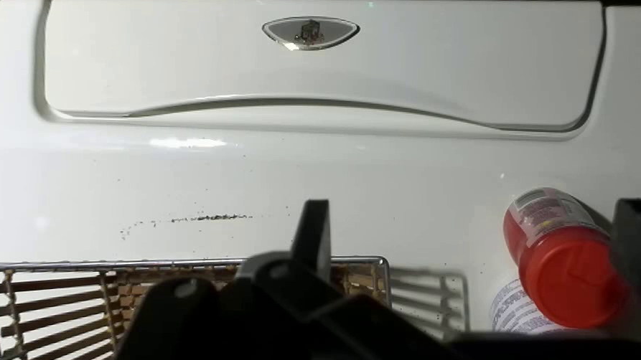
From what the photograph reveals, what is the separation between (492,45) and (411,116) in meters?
0.10

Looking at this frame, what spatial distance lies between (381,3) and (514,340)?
45.4cm

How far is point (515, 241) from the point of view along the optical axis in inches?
16.88

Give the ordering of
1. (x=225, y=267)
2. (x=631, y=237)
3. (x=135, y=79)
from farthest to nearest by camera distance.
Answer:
(x=135, y=79) > (x=225, y=267) > (x=631, y=237)

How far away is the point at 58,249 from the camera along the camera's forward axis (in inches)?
23.26

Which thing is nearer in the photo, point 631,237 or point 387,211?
point 631,237

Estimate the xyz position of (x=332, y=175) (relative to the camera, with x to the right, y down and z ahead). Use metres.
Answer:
(0.013, -0.005, 0.514)

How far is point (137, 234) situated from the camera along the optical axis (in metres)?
0.57

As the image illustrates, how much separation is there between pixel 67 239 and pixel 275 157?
24.4cm

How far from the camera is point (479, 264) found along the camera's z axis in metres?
0.50

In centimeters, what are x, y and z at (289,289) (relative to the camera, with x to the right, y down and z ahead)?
(-0.6, 2.3, 11.2)

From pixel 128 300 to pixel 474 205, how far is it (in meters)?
0.37

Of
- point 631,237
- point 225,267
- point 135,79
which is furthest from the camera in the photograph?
point 135,79

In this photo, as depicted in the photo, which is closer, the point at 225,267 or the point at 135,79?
the point at 225,267

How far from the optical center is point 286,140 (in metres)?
0.52

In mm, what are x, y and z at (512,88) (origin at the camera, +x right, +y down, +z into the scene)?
(180, -86, 476)

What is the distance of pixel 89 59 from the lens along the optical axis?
1.807ft

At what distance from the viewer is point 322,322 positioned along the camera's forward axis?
0.09 m

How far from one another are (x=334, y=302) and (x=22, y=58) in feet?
1.89

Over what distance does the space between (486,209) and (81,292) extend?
16.07 inches

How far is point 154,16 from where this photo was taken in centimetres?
53.9

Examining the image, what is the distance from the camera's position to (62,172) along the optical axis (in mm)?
568

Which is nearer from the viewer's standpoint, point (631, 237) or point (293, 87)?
point (631, 237)
